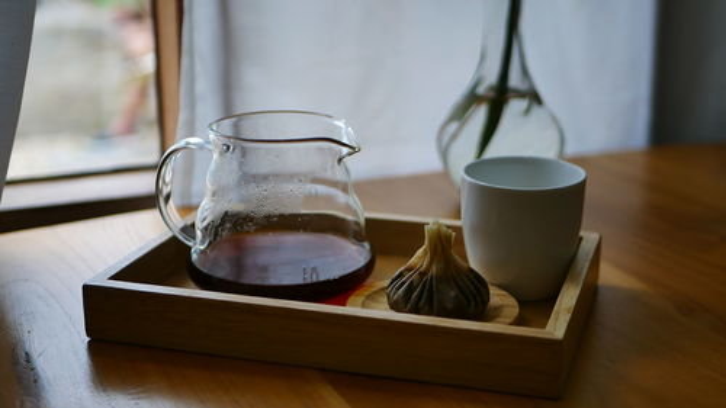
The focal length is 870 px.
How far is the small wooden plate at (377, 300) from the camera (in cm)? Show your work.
Edge pixels: (353, 292), (519, 311)
True size ≈ 13.3 cm
Size in pixels = √((519 − 353)² + (311 − 292)²) = 167 px
Distance = focal length × true size / size in pixels = 870 × 13.3 / 167 = 69.3 cm
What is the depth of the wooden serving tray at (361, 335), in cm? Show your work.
Edge pixels: (85, 283), (586, 325)
True size ≈ 35.9 cm
Size in pixels = √((586 − 85)² + (325 − 283)²) = 503 px
Distance = focal length × true size / size in pixels = 870 × 35.9 / 503 = 62.1 cm
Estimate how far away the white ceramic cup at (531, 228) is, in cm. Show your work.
Edge pixels: (523, 156), (523, 301)
True size ≈ 11.8 cm
Size in pixels = 301 − 156 = 145 px
Distance = focal length × true size / size in pixels = 870 × 11.8 / 145 = 70.8 cm
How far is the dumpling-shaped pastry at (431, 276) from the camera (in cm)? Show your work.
Edge pixels: (386, 289), (489, 289)
True size ≈ 7.9 cm
Size in pixels = 489 − 386 = 103 px
Distance = focal length × true size / size in pixels = 870 × 7.9 / 103 = 66.7 cm
